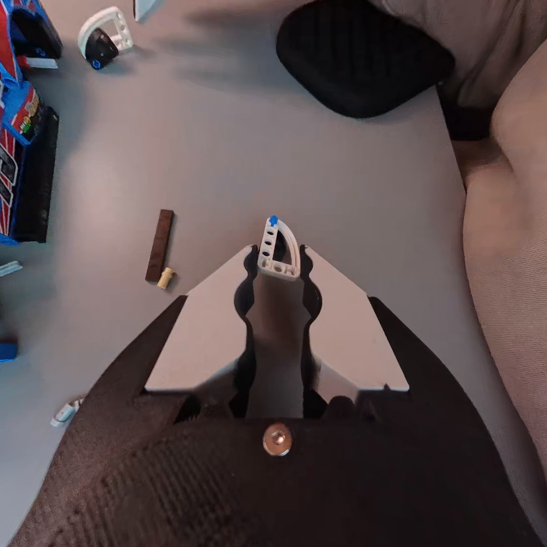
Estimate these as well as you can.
### For the spot at 10,63 and the spot at 312,509, whose distance to the camera is larger?
The more distant is the spot at 10,63.

### For the spot at 419,49 and the spot at 522,92, whose distance to the camera is larger?
The more distant is the spot at 419,49.

### For the spot at 188,529 and the spot at 319,271, whose distance to the camera is larger?
The more distant is the spot at 319,271.

### How far does the spot at 522,92 sit from the spot at 25,510, in millimeters?
Around 373 millimeters, point to point.

### Tell me the distance between the camera and the spot at 25,510. Measure in millimeters.
The depth is 112 millimeters.

### What distance separates the spot at 312,509 from the spot at 10,63, in millimeters?
Somewhere around 242 millimeters.

